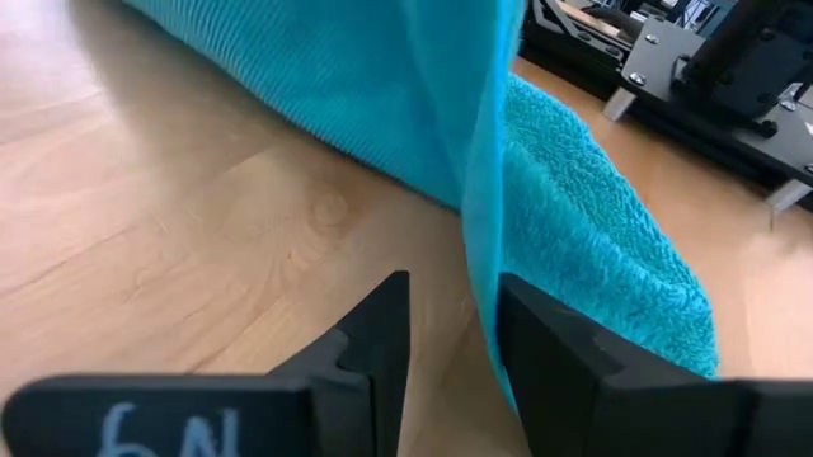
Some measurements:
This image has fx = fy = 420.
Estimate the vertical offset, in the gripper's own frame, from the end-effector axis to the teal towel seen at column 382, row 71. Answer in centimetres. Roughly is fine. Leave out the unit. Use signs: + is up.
+6
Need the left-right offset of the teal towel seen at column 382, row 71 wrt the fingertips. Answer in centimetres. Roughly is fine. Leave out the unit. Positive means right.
-2
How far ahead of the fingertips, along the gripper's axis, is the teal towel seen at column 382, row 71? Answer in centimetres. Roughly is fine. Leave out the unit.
6
